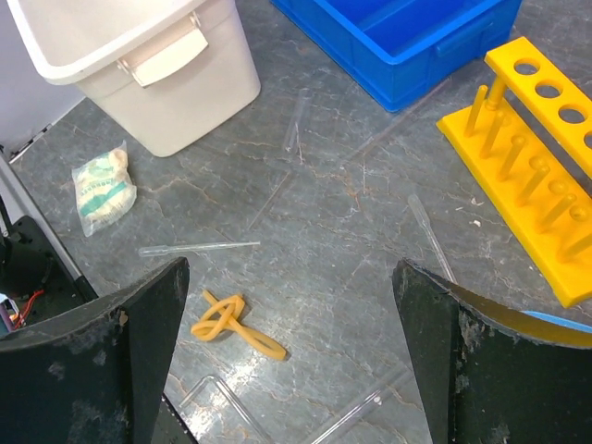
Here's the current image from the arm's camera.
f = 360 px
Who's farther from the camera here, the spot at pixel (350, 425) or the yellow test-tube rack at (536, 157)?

the yellow test-tube rack at (536, 157)

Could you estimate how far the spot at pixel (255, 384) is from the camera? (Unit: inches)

~14.1 in

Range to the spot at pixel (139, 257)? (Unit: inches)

~17.7 in

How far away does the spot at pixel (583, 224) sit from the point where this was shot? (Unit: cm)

~33.8 cm

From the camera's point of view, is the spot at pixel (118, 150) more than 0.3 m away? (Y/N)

Y

